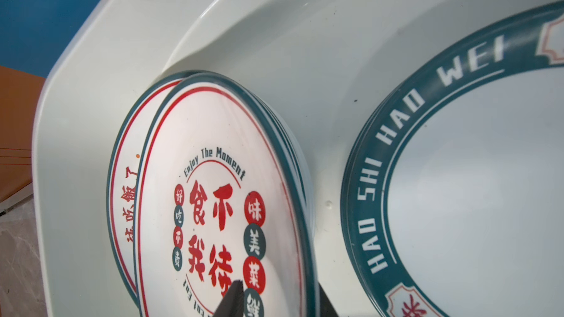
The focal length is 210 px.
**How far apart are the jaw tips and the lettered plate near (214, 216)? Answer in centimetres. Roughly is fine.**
6 centimetres

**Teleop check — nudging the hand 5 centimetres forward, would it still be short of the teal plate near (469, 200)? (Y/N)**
N

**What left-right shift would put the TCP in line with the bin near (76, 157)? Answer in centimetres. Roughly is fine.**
19 centimetres left

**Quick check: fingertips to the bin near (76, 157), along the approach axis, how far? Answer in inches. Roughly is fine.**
5 inches

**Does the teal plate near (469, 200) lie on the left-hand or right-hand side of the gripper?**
right

